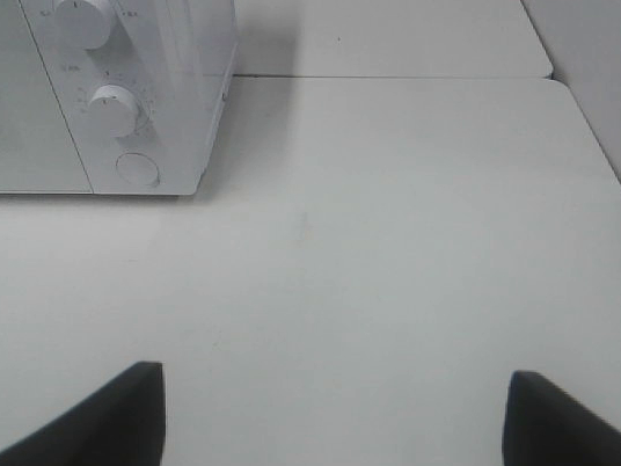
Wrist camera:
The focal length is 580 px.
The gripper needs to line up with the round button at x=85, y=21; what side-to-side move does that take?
It's 6.6 in to the left.
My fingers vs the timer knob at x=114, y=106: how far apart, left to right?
6.5 in to the left.
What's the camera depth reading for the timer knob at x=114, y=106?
That's 17.4 in.
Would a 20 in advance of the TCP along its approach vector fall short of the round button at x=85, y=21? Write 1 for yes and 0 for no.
0
